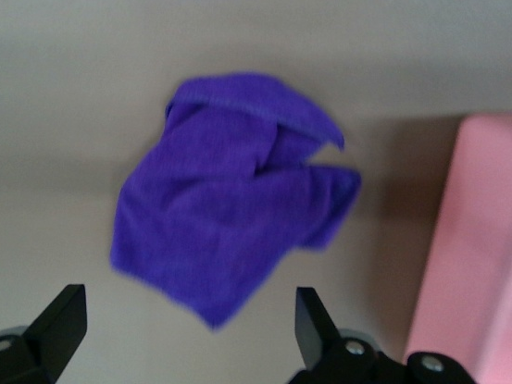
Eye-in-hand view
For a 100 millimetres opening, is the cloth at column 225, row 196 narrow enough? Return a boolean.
false
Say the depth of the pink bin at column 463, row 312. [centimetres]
26.5
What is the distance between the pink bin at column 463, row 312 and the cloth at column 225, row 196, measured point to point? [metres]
0.198
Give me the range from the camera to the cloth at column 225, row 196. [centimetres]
27.9
